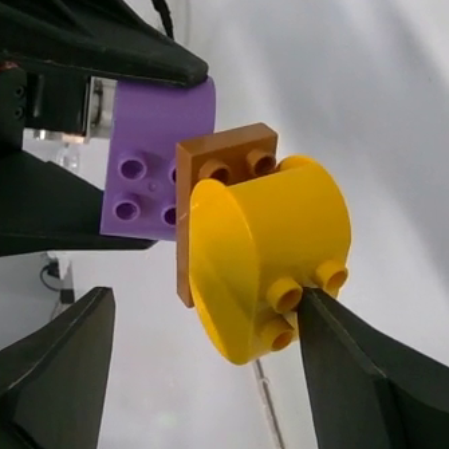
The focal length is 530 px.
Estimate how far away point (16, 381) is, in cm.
8.2
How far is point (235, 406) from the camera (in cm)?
42.8
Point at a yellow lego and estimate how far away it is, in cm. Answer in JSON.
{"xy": [272, 233], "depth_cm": 14.1}
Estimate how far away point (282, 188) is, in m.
0.15
